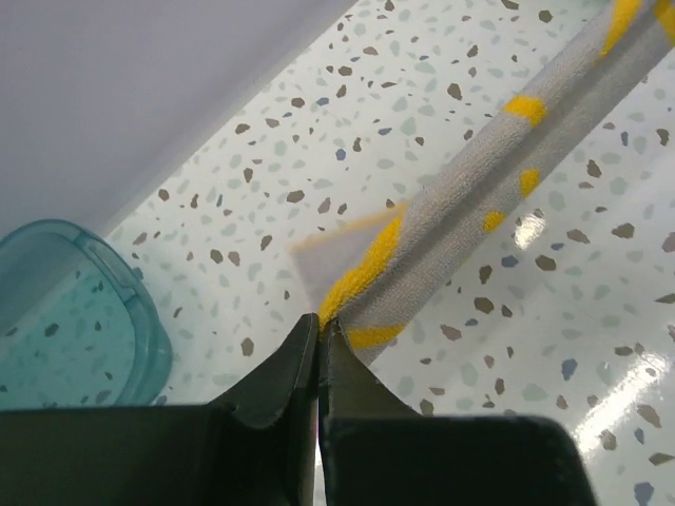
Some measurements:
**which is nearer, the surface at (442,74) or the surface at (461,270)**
I'd say the surface at (461,270).

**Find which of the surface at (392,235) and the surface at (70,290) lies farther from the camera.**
The surface at (70,290) is deeper.

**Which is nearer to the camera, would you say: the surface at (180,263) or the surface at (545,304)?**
Going with the surface at (545,304).

